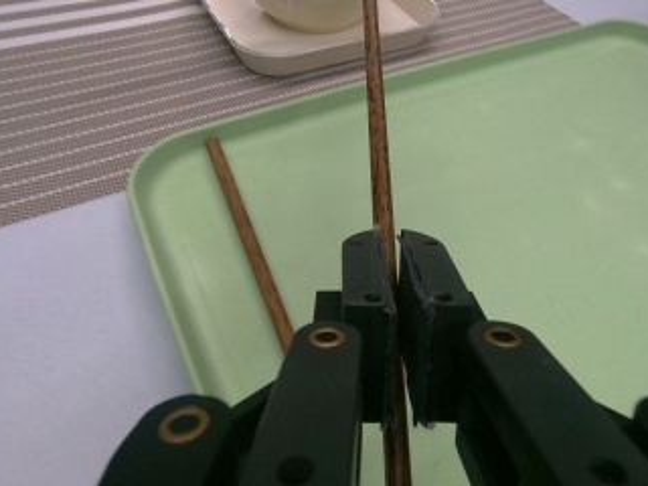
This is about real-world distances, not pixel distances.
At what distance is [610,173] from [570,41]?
0.440 ft

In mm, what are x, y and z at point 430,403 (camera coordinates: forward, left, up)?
(79, -19, -29)

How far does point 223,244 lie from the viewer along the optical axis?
19.5 cm

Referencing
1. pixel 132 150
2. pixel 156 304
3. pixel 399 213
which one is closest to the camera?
pixel 156 304

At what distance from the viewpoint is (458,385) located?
0.252 ft

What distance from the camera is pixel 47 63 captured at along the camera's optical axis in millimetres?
276

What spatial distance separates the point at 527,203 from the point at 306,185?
0.111 meters

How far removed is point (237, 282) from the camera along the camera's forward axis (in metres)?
0.184

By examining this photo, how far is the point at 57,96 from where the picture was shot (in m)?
0.257

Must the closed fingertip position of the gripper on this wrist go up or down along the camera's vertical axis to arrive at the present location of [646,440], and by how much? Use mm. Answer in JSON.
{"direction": "down", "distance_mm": 18}

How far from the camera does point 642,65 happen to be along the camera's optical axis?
301mm

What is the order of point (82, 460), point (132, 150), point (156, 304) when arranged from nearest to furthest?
1. point (82, 460)
2. point (156, 304)
3. point (132, 150)

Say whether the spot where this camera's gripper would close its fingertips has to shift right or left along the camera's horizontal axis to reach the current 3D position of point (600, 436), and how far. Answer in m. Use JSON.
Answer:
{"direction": "right", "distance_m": 0.017}

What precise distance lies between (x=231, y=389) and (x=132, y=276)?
6.7cm

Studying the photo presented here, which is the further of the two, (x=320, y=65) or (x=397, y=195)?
(x=320, y=65)

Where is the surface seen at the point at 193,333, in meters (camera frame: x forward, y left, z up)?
(0.167, 0.049, -0.034)

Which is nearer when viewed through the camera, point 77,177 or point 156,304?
point 156,304

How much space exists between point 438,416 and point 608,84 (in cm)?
30.1

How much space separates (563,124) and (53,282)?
0.278 m

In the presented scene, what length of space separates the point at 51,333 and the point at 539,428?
17.6 cm

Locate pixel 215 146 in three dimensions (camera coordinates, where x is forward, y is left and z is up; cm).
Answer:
(22.4, 5.4, 4.8)

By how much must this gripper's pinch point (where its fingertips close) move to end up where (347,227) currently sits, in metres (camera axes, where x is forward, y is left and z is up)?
(0.090, 0.004, 0.014)

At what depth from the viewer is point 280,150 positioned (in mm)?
232

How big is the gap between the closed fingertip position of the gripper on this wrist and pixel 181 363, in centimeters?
9.2

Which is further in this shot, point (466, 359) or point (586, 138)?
point (586, 138)

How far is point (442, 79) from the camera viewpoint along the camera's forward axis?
0.273m

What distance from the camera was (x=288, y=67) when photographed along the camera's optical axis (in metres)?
0.270
